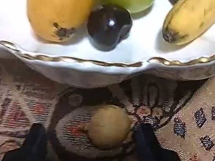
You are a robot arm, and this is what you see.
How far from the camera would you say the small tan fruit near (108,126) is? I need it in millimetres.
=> 117
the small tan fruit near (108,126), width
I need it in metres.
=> 0.02
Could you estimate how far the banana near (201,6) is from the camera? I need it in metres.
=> 0.13
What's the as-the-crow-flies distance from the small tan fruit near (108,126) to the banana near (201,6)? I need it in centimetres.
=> 9
